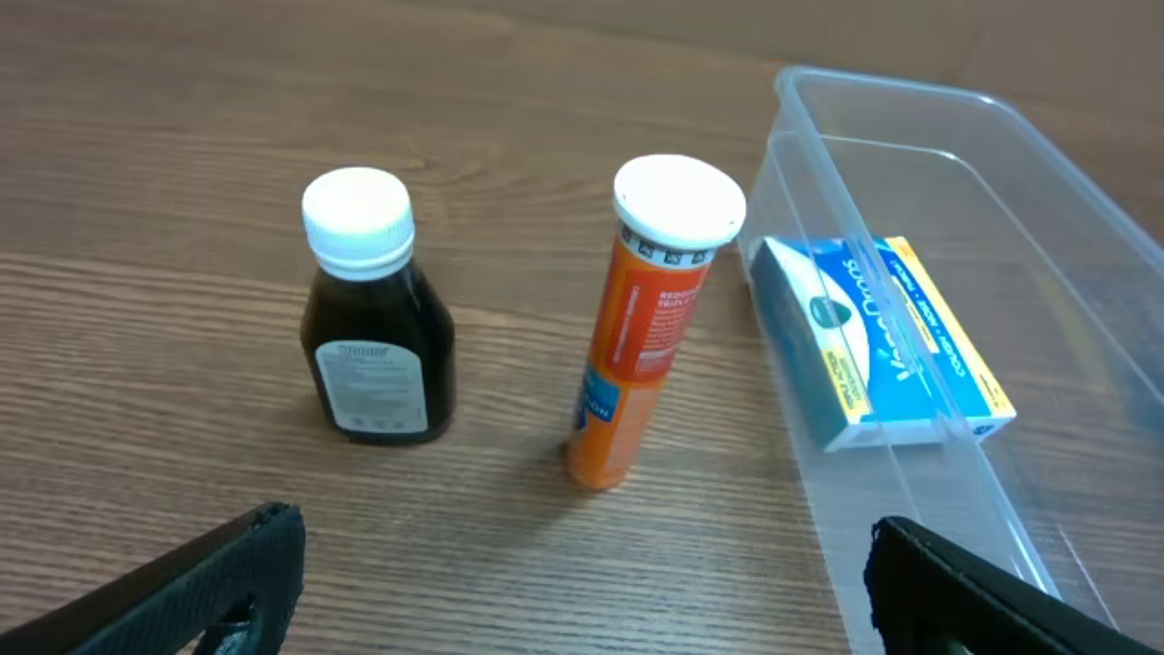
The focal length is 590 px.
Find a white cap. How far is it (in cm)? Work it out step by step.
Position in the image: (681, 202)
Edges: (613, 201), (744, 201)
Apparent span = 744 − 613 = 131 px
True span ≈ 3.3 cm
Depth = focal length × true span / apparent span = 590 × 3.3 / 131 = 14.9 cm
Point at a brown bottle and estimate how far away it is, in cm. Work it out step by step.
Position in the image: (377, 324)
Edges: (308, 305), (442, 305)
Apparent span = 442 − 308 = 134 px
True span ≈ 4.2 cm
Depth = focal length × true span / apparent span = 590 × 4.2 / 134 = 18.5 cm
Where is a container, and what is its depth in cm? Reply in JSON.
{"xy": [906, 161], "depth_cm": 34.2}
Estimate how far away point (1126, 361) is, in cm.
24.5
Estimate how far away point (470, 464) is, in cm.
23.7
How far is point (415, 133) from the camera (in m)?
0.390
